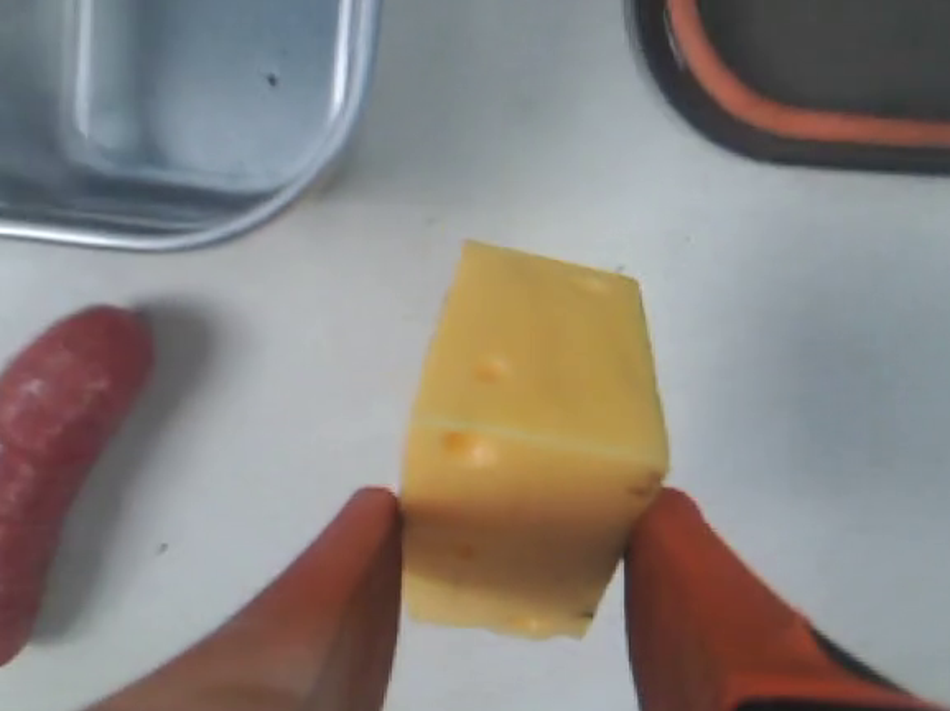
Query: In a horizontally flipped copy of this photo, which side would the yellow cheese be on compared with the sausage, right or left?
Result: Left.
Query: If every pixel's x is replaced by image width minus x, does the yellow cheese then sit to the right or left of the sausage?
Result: Left.
